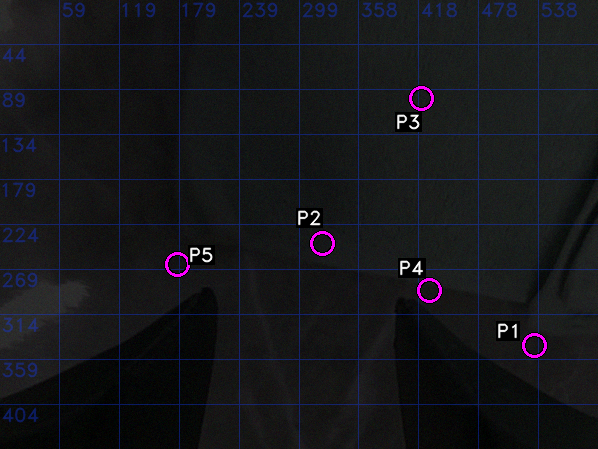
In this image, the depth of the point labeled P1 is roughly 0.242 metres.
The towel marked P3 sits 0.187 metres from the camera.
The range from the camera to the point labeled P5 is 0.180 metres.
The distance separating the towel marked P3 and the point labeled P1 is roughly 0.121 metres.
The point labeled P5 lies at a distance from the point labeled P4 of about 0.091 metres.
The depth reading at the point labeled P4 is 0.215 metres.
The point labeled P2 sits 0.193 metres from the camera.
